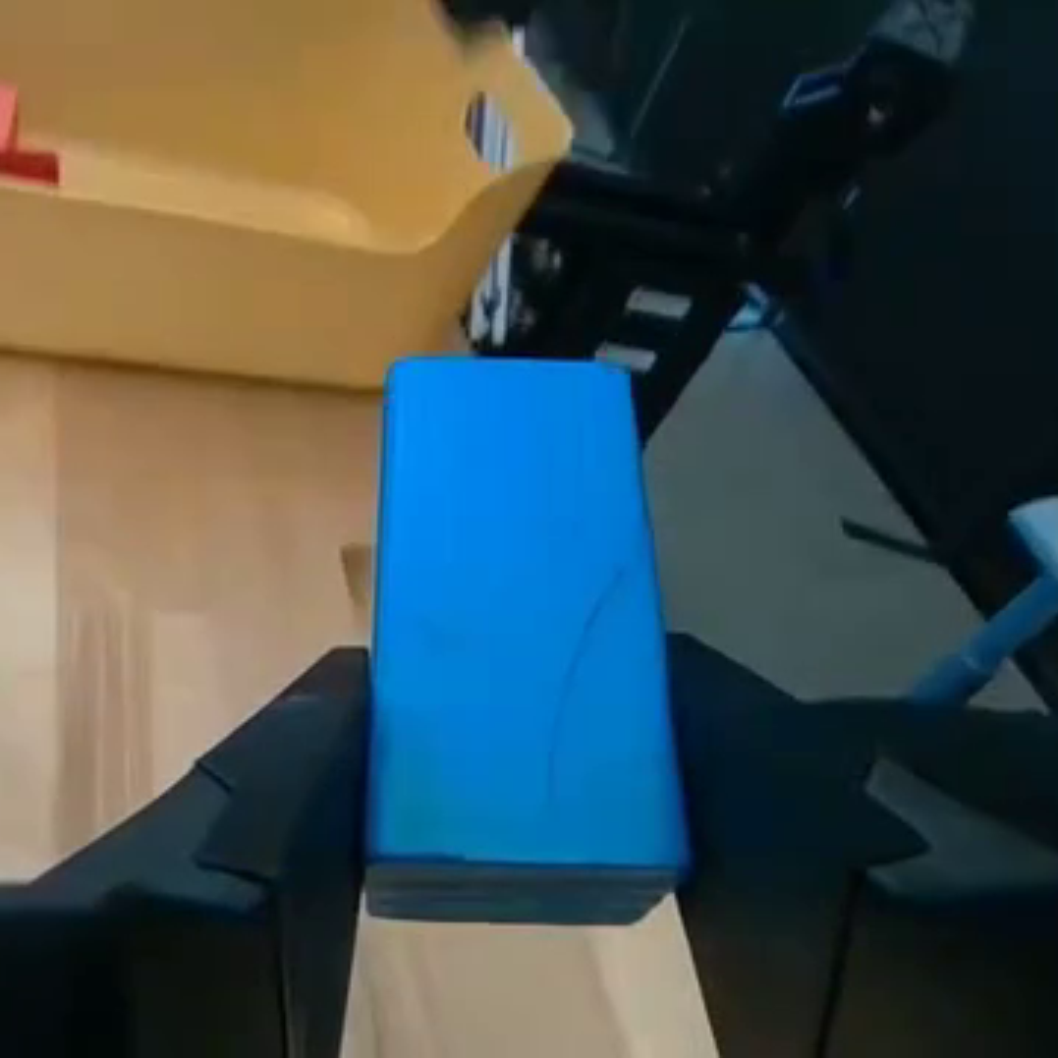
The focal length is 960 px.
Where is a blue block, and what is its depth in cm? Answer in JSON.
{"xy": [523, 752], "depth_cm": 8.8}
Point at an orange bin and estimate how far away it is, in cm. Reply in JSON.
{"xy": [266, 231], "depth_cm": 31.5}
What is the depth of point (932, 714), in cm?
66.7
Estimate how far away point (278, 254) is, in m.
0.323
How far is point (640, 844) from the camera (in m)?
0.084
